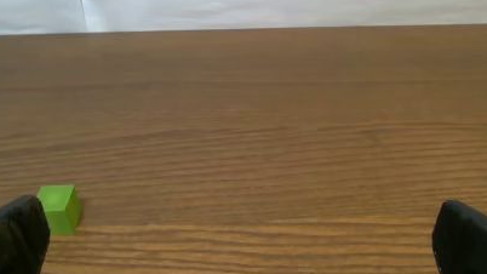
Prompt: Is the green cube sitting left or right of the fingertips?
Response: left

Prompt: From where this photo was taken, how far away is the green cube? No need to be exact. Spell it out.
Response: two hundred ninety-four millimetres

